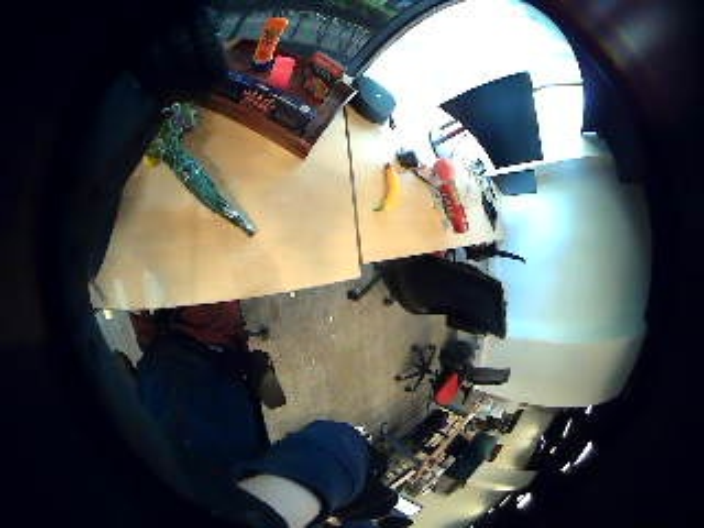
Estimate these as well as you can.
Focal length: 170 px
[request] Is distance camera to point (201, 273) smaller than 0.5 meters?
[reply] yes
